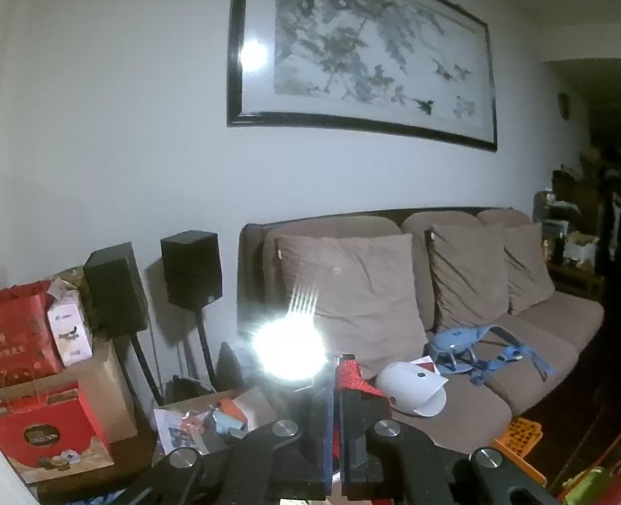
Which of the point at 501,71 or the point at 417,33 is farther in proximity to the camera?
the point at 501,71

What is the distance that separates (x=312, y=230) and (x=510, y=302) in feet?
3.89

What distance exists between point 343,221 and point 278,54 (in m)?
0.76

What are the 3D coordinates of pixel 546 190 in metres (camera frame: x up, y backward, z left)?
(0.608, -2.332, -2.102)

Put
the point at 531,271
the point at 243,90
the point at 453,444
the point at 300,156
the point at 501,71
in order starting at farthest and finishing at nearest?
1. the point at 501,71
2. the point at 531,271
3. the point at 300,156
4. the point at 243,90
5. the point at 453,444

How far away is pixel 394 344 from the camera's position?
1.12m

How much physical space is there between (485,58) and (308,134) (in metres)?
1.54

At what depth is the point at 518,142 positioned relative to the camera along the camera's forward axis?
6.770 feet

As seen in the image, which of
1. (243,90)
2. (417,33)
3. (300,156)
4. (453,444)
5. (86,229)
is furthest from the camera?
(417,33)

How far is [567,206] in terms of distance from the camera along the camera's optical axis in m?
2.13

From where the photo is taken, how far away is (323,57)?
1.26m

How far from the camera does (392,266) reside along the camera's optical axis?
1.25m

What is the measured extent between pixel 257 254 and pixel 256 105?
1.919 ft

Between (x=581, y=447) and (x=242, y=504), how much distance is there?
1728 mm

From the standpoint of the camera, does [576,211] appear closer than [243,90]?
No

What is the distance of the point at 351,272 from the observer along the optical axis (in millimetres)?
1150

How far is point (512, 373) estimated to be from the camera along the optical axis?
97.6 centimetres

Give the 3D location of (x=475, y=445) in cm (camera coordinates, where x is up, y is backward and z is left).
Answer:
(-56.8, -75.0, -48.6)

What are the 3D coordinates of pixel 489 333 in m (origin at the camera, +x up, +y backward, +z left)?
(-0.334, -1.198, -0.755)

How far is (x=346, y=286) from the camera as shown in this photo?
1120 millimetres

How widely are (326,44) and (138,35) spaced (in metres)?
0.80

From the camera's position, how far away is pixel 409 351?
3.760 ft

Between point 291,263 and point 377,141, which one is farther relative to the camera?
point 377,141
